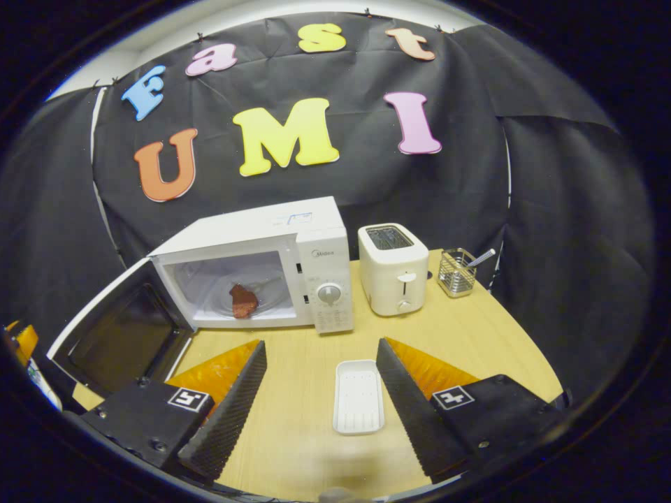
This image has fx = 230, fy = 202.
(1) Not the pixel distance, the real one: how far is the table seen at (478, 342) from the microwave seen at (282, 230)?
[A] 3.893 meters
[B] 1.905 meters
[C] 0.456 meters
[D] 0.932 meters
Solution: C
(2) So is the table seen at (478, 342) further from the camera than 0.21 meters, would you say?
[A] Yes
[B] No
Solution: A
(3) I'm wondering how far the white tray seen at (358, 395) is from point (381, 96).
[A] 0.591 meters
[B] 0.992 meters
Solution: B
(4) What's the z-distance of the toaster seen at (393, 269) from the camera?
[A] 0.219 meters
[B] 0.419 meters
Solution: B
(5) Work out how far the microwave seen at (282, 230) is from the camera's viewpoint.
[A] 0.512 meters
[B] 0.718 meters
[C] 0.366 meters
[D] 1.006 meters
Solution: C
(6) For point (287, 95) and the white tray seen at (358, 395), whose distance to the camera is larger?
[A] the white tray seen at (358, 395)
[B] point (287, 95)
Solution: B
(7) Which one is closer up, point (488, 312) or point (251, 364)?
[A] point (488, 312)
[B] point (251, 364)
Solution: B
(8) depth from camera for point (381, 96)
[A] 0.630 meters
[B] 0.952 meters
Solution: A
